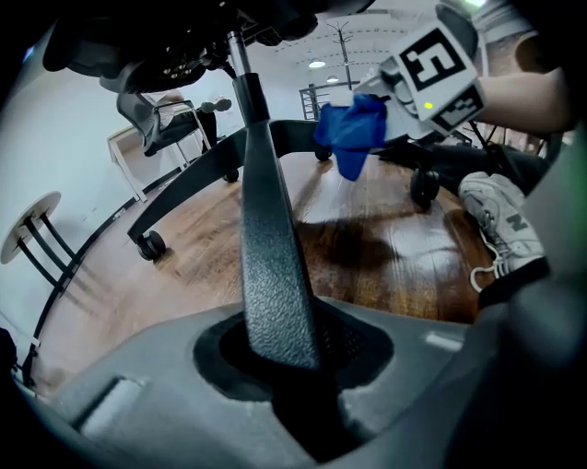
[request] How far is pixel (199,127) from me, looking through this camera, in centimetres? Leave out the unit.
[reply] 89.9
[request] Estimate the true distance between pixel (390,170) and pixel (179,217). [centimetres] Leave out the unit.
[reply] 69.4
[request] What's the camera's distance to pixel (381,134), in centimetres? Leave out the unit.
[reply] 12.4
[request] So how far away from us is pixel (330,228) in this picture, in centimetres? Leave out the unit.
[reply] 22.3
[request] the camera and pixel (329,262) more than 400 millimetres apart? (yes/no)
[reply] No
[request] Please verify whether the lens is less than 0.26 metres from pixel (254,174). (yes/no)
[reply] Yes
